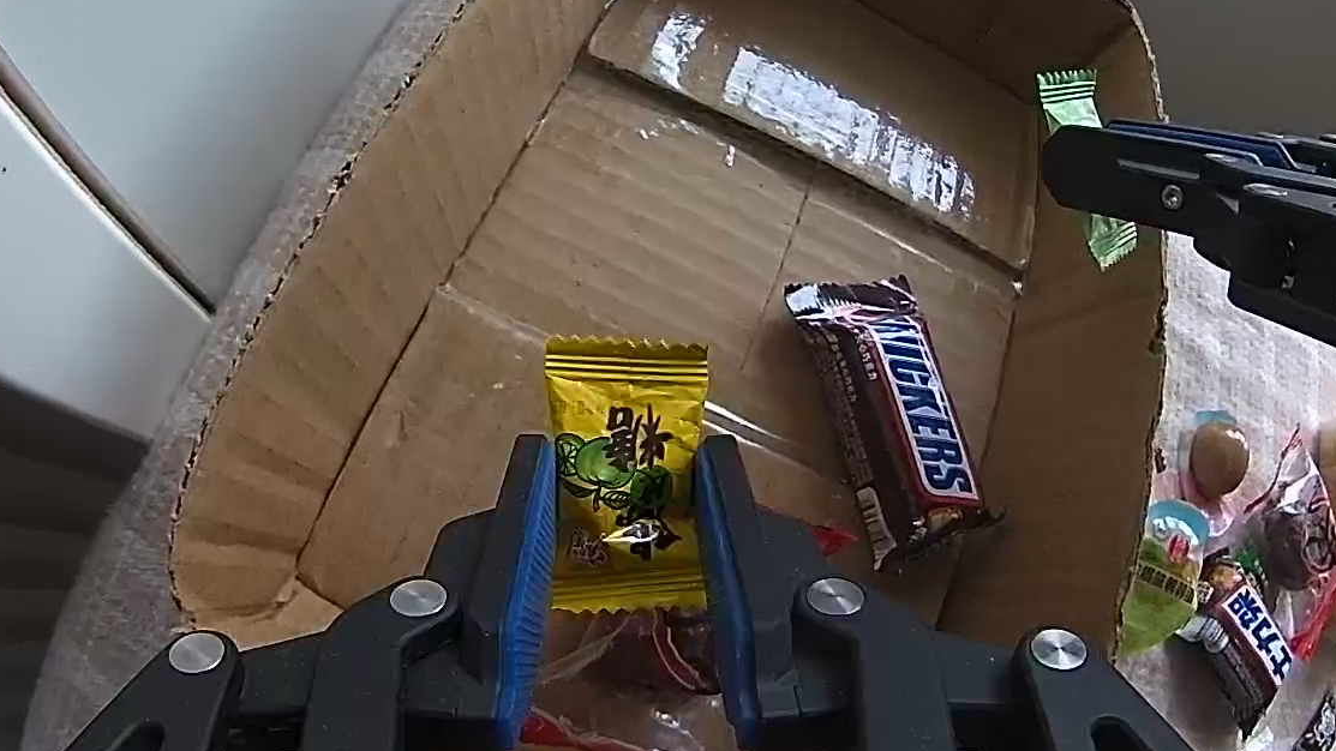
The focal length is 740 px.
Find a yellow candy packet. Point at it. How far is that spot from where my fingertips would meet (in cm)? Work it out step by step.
Where the fingertips would meet: pixel (624, 458), depth: about 13.1 cm
Yellow candy packet: pixel (623, 403), depth: about 12.0 cm
Ahead = object depth - fingertip depth = 12.0 - 13.1 = -1.1 cm
Right of the fingertips: about 0.0 cm
Down from the fingertips: about -1.2 cm
Distance = sqrt(ahead^2 + right^2 + down^2) = sqrt((-1.1)^2 + 0.0^2 + (-1.2)^2) = 1.6 cm
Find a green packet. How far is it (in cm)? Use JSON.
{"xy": [1062, 89], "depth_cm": 14.6}
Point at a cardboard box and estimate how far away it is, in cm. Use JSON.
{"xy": [803, 89], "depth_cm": 21.8}
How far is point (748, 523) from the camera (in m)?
0.093
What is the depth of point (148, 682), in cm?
5.7
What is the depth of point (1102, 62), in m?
0.204
